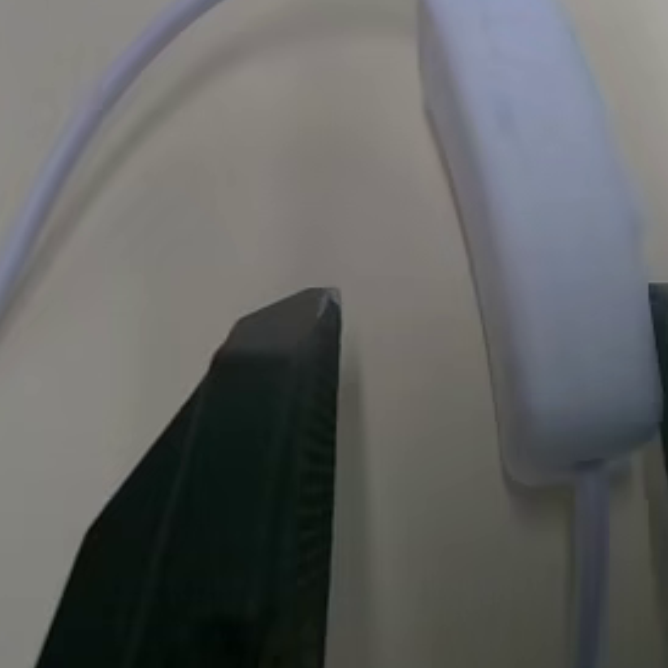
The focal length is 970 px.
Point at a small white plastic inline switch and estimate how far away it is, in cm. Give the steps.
Location: (520, 123)
Edges: (465, 227), (631, 191)
Apparent span = sqrt((631 - 465)^2 + (227 - 191)^2) = 170 px
Real span: about 1.7 cm
Depth = focal length * real span / apparent span = 970 * 1.7 / 170 = 9.7 cm
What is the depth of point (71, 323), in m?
0.133
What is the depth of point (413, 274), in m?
0.119
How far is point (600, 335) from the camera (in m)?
0.089
